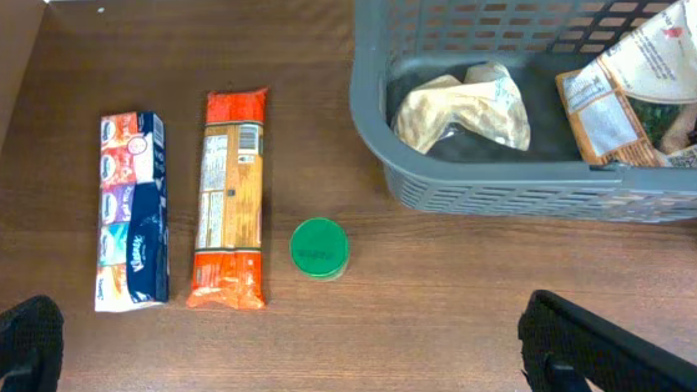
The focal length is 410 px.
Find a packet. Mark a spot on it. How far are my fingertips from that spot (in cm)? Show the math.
Where the fingertips would meet: at (312, 319), depth ≈ 9.5 cm
Packet: at (228, 262), depth ≈ 51.0 cm
Ahead = object depth − fingertip depth = 51.0 − 9.5 = 41.5 cm
Right of the fingertips ≈ -10.9 cm
Down from the fingertips ≈ 7.5 cm
Straight-line distance = √(ahead² + right² + down²) = √(41.5² + (-10.9)² + 7.5²) = 43.6 cm
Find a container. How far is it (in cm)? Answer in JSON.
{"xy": [530, 10], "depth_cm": 48.2}
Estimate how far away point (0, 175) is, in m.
0.620
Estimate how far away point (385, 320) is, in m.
0.498
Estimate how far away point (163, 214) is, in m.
0.550
